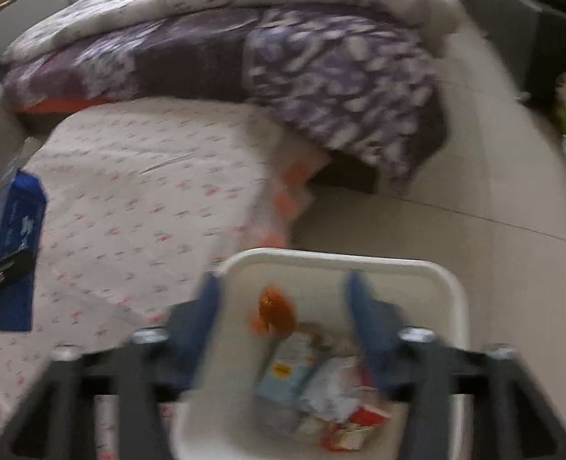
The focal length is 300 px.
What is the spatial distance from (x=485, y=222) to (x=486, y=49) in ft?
3.750

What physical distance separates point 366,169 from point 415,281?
1.163 feet

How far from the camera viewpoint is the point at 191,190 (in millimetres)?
330

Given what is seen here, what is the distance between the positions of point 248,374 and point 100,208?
0.954 ft

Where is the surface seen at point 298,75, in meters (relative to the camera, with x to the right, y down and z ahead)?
(0.022, -0.222, 0.387)

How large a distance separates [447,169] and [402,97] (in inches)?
14.27

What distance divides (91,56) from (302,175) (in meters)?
0.611

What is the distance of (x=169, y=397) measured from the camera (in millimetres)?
69

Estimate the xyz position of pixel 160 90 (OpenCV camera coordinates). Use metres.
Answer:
(-0.239, -0.266, 0.498)

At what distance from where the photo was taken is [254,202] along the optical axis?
12.92 inches

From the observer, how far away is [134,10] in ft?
1.795

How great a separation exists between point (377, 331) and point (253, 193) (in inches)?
10.44

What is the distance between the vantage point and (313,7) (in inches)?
15.98

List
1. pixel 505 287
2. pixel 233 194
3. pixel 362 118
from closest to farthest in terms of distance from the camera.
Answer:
pixel 233 194 → pixel 362 118 → pixel 505 287

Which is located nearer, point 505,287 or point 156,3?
point 505,287

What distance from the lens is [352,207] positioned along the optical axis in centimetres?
62.0

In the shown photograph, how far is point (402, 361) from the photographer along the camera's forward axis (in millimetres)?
73

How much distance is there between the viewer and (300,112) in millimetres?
422

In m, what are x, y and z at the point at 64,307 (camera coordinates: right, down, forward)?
(-0.249, 0.095, 0.266)

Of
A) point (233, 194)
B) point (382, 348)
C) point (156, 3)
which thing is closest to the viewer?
point (382, 348)

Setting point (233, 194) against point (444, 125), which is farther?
point (444, 125)

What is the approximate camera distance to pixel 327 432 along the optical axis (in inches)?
14.19

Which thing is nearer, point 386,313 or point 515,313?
point 386,313
